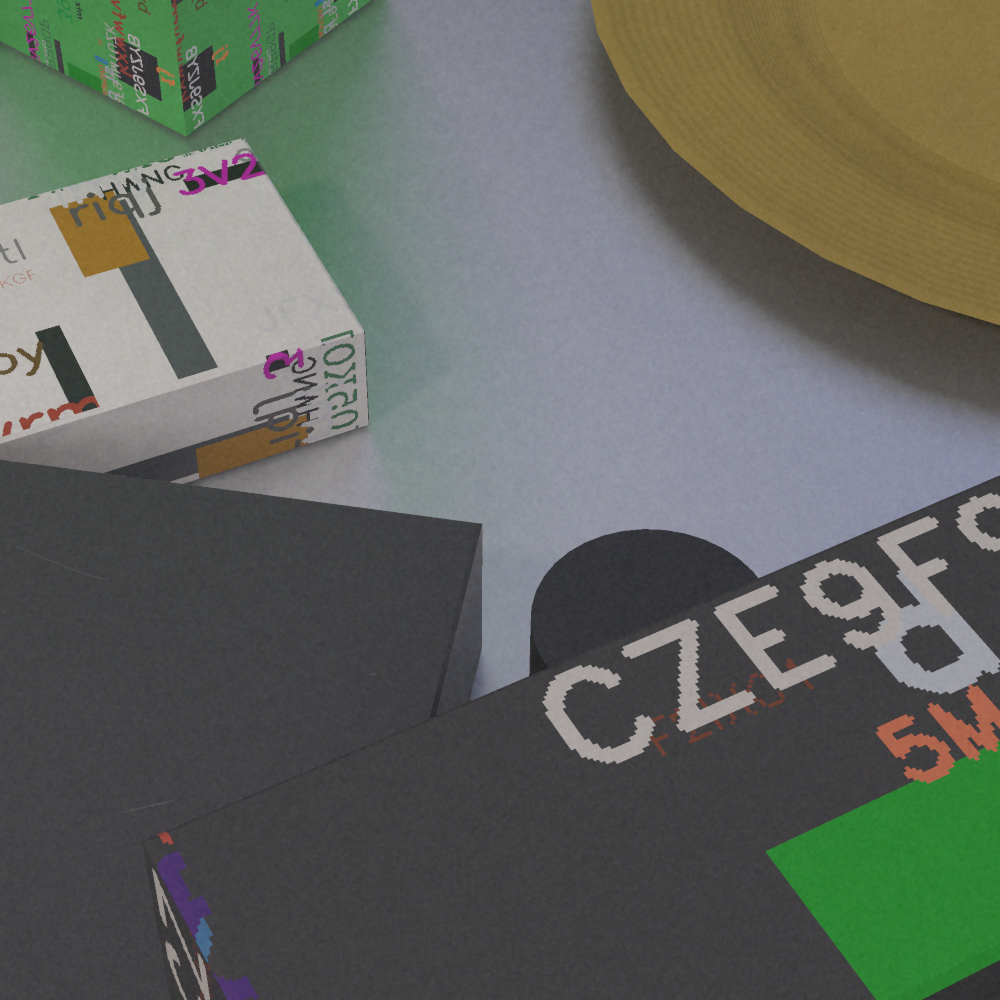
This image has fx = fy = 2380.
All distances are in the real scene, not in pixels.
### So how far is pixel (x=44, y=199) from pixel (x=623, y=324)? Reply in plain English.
They're about 0.122 meters apart.

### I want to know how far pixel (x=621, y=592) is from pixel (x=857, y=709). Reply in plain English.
roughly 0.179 meters

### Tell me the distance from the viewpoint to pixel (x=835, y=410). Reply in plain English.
Approximately 0.484 meters.

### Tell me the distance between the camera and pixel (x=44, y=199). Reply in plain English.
Maybe 0.486 meters.

